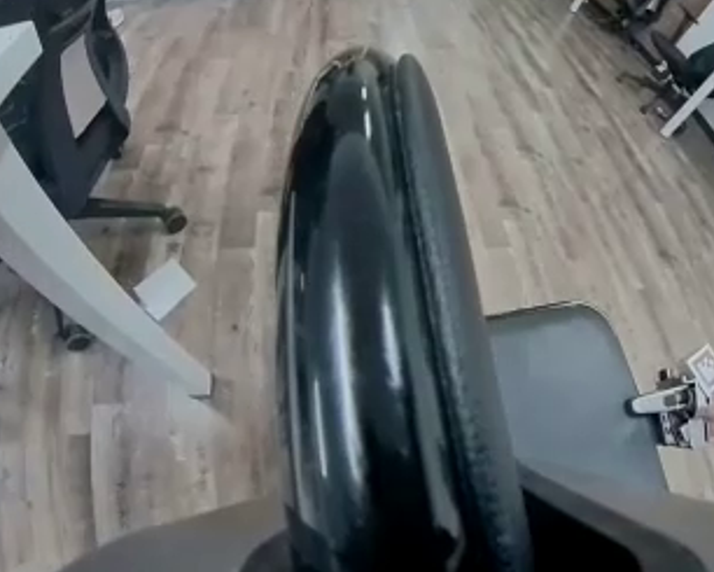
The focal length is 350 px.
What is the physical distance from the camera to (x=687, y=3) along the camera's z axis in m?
1.819

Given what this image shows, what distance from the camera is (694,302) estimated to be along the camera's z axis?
3.605ft

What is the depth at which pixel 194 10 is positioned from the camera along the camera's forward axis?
1.603m

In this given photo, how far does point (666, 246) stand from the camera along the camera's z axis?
122.9 centimetres

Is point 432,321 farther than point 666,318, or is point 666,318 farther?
point 666,318

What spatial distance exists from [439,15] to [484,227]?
173.1cm

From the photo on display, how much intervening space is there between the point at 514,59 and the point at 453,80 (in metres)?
0.646

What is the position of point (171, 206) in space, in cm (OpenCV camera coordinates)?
(-52.8, -21.9, 98.3)

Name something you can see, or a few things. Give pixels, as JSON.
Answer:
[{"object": "white desk", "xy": [17, 243]}, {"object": "office chair", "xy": [64, 103]}]

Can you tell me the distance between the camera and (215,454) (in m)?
0.776

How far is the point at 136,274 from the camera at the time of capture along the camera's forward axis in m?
0.949

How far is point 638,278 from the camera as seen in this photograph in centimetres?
112.0

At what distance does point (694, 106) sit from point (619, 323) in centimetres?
186.3

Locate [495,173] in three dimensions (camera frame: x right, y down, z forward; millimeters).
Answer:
(526, -449, 1268)

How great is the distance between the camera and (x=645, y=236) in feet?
4.052

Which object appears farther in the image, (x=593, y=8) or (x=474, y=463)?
(x=593, y=8)

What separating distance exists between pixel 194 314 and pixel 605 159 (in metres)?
1.900

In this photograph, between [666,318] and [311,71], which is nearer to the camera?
[666,318]
